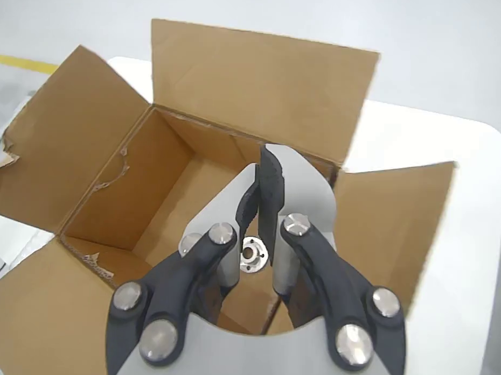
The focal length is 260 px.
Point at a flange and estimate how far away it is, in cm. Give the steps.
Location: (251, 255)
Edges: (254, 236), (254, 273)
Apparent size = 273 − 236 = 37 px
Physical size ≈ 5.7 cm
Depth = focal length × physical size ÷ apparent size = 260 × 5.7 ÷ 37 = 40.1 cm
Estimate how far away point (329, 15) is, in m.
1.58
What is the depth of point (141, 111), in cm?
38.0
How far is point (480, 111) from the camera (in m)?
1.08
